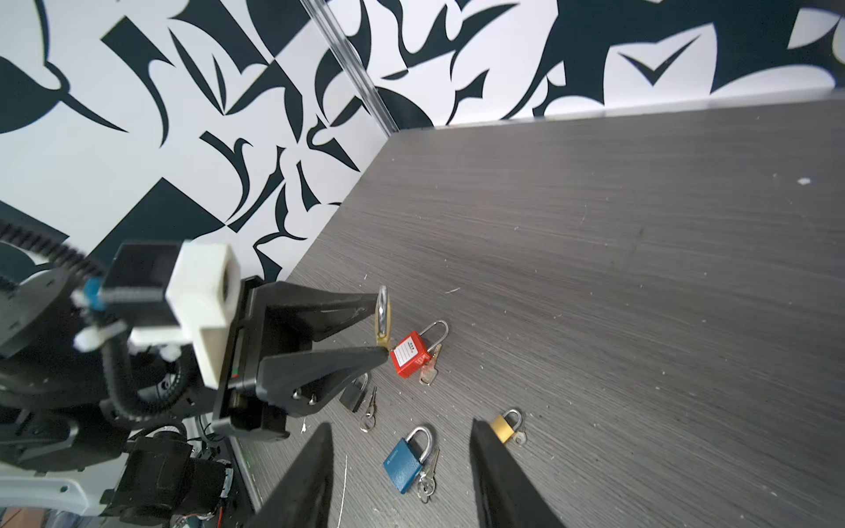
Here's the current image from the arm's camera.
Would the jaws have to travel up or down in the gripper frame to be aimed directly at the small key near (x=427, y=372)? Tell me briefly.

The gripper should go down.

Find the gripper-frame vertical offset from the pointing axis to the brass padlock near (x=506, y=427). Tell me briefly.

Move the gripper 180 millimeters down.

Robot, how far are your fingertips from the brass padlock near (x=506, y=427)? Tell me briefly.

Close to 247 millimeters.

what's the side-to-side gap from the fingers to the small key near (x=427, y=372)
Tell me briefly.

33 millimeters right.

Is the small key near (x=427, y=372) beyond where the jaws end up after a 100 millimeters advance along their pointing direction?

Yes.

